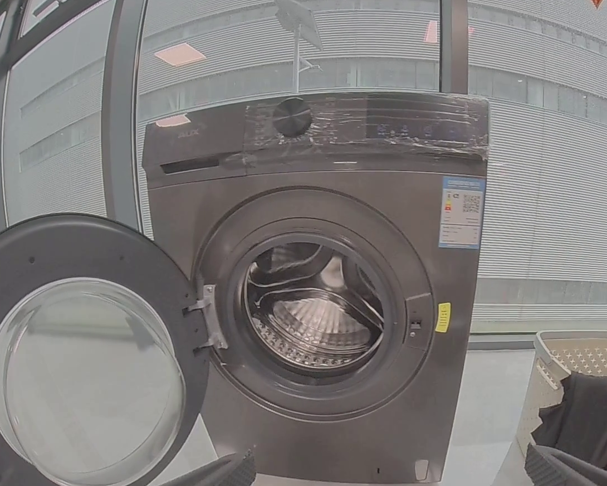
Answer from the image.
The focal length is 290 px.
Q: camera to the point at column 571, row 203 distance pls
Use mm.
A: around 954 millimetres
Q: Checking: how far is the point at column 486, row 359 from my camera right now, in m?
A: around 1.014 metres
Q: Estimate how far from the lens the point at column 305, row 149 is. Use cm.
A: around 44.4 centimetres
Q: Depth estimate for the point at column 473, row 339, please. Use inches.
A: around 43.9 inches
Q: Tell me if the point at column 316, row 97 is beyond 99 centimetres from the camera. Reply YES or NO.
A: NO
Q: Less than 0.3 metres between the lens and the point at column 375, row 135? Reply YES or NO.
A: NO
